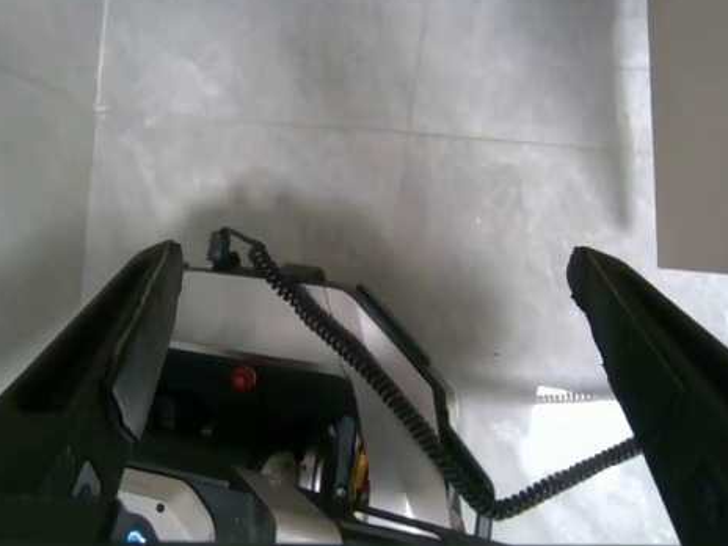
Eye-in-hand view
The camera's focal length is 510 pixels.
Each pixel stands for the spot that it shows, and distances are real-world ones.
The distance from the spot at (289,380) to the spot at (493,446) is 393 mm.
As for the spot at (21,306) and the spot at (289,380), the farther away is the spot at (21,306).
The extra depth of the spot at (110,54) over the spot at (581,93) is 139 mm.
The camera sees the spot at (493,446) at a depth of 810 mm.
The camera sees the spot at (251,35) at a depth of 834 mm.
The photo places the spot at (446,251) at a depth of 795 mm.
